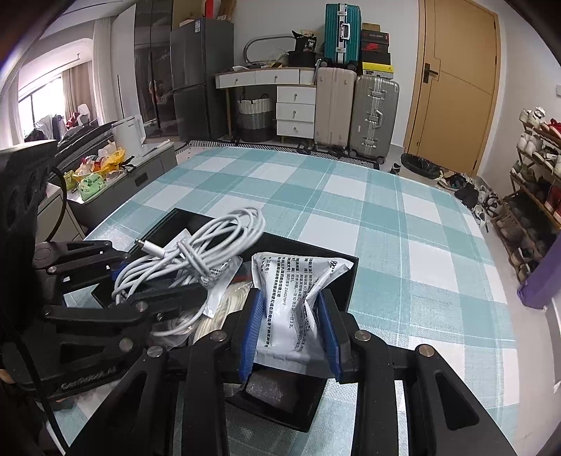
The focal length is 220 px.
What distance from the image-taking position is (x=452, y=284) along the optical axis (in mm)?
218

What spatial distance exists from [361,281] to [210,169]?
38.2 centimetres

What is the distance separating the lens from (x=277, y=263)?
13.7cm

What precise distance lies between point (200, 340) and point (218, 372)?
1.7cm

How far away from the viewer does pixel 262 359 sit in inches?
3.92

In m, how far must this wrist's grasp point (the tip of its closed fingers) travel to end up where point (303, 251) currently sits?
0.044

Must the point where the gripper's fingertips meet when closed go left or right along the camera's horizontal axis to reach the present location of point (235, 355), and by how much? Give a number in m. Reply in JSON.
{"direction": "left", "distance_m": 0.022}

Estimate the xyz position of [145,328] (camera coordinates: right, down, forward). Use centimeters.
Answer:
(-7.4, 4.4, 8.6)

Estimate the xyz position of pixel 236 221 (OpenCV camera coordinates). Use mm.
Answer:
(-40, -16, 153)

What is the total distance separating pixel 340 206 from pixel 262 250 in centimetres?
20.1

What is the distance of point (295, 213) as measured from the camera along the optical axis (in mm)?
312

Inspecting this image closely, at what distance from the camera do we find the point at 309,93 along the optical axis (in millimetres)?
1435

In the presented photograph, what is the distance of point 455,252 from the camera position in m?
0.260

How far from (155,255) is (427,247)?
1.055 feet

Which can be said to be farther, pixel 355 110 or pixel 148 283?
pixel 355 110

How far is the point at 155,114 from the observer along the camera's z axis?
6.846ft

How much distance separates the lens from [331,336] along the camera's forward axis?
0.270 ft

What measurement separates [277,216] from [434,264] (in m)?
0.232

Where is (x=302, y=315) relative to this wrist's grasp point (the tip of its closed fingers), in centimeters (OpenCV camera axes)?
(0.5, 0.4, -1.5)

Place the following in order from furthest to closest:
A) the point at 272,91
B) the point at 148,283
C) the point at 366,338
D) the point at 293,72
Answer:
the point at 272,91
the point at 293,72
the point at 148,283
the point at 366,338

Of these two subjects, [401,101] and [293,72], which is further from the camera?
[401,101]

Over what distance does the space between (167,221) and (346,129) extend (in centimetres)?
173.3

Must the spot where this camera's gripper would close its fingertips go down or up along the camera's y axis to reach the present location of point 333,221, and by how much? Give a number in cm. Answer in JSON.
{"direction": "up", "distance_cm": 6.7}

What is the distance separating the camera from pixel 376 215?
31.8 centimetres

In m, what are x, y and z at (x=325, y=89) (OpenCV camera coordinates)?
(0.272, -1.209, 1.363)

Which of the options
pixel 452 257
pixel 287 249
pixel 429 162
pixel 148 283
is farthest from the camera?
pixel 429 162

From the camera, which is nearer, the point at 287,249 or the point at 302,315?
the point at 302,315
